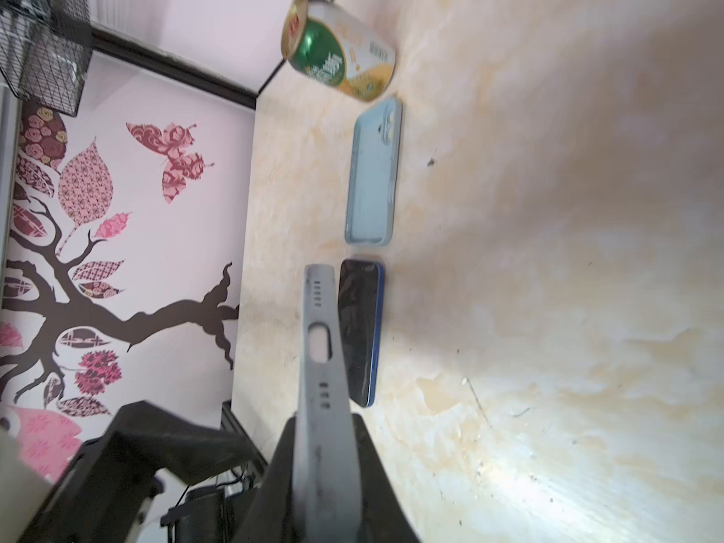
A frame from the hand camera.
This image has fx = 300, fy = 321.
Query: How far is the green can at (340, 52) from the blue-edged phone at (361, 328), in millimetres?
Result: 264mm
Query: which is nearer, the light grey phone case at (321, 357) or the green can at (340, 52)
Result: The light grey phone case is nearer.
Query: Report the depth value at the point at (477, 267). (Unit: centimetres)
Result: Somewhere near 25.2cm.
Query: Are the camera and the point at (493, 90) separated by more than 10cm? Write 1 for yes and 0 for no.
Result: 1
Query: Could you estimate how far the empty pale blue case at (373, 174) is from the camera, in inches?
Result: The depth is 13.9in.
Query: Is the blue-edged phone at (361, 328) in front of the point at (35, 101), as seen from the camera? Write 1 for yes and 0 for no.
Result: 1
